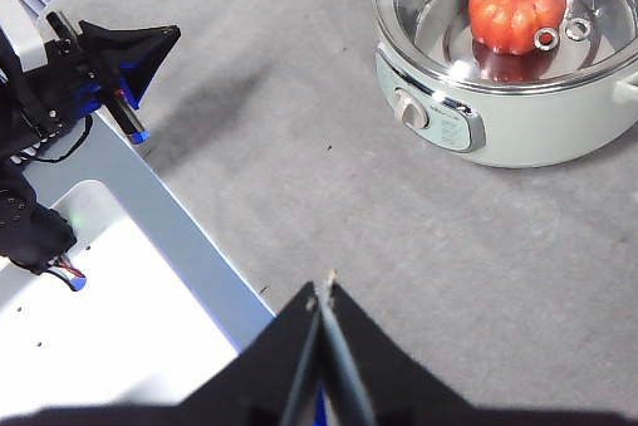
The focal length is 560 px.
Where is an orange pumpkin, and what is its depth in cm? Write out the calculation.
Pixel: (514, 3)
Endpoints: (468, 12), (565, 7)
Size in the image = sqrt((565 - 468)**2 + (12 - 7)**2) = 97 px
Physical size ~ 7.9 cm
Depth = focal length * physical size / size in the image = 560 * 7.9 / 97 = 45.6 cm
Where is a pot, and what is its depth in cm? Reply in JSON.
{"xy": [530, 109], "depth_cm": 41.4}
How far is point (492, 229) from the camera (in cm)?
49.8
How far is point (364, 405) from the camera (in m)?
0.08
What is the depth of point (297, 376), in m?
0.09
